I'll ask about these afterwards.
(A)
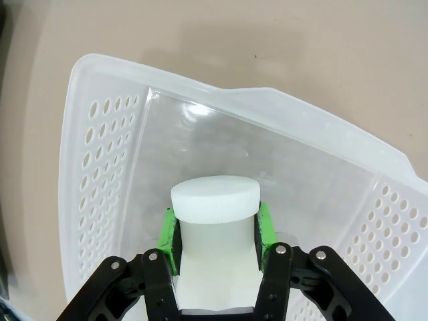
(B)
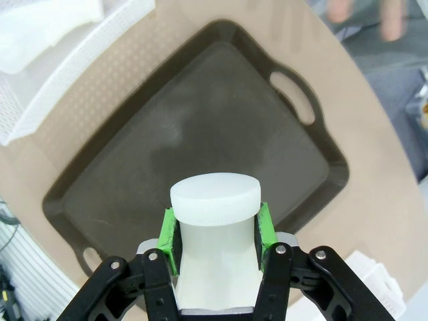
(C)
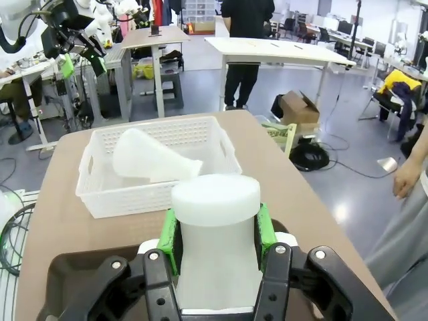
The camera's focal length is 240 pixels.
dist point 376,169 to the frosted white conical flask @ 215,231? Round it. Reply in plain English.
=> The real-world distance between point 376,169 and the frosted white conical flask @ 215,231 is approximately 240 centimetres.
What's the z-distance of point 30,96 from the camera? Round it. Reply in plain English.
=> Point 30,96 appears at a camera distance of 177 centimetres.
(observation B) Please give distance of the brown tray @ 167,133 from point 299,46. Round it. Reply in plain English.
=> The distance from the brown tray @ 167,133 to point 299,46 is 22 centimetres.
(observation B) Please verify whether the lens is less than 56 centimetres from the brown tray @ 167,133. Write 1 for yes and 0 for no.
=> 1
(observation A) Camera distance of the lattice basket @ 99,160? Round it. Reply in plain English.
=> The camera's distance to the lattice basket @ 99,160 comes out to 12 centimetres.
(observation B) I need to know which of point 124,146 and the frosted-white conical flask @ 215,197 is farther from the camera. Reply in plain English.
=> Between point 124,146 and the frosted-white conical flask @ 215,197, the one lying at greater depth is point 124,146.
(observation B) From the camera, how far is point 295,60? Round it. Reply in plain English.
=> The photo places point 295,60 at a depth of 31 centimetres.
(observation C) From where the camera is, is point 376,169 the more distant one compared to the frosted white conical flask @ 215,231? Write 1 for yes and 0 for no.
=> 1
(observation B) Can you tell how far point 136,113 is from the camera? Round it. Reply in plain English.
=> In camera coordinates, point 136,113 has a depth of 31 centimetres.
